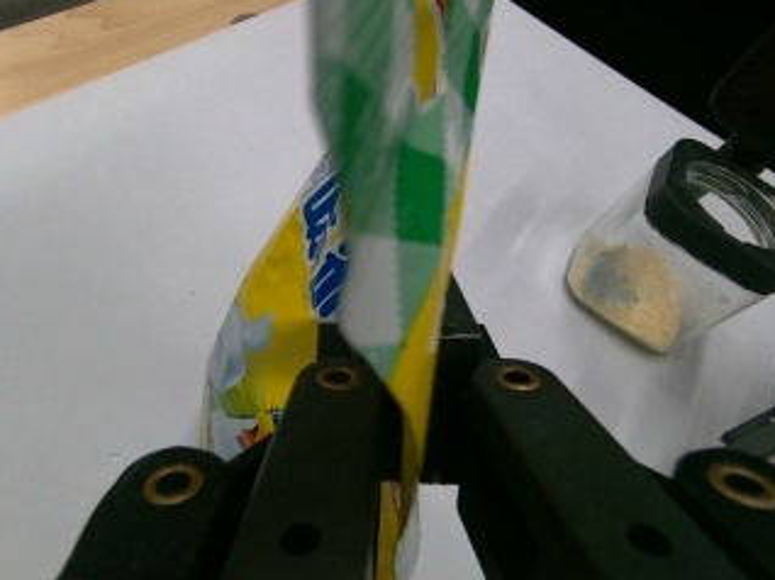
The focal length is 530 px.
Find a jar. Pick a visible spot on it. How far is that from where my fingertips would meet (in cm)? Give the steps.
Where the fingertips would meet: pixel (389, 317), depth ≈ 11.2 cm
Jar: pixel (678, 244), depth ≈ 24.7 cm
Forward = object depth − fingertip depth = 24.7 − 11.2 = 13.5 cm
Right of the fingertips ≈ 14.9 cm
Down from the fingertips ≈ -2.6 cm
Straight-line distance = √(forward² + right² + down²) = √(13.5² + 14.9² + (-2.6)²) = 20.3 cm
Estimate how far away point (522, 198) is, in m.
0.34
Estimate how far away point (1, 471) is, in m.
0.18
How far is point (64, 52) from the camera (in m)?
0.32
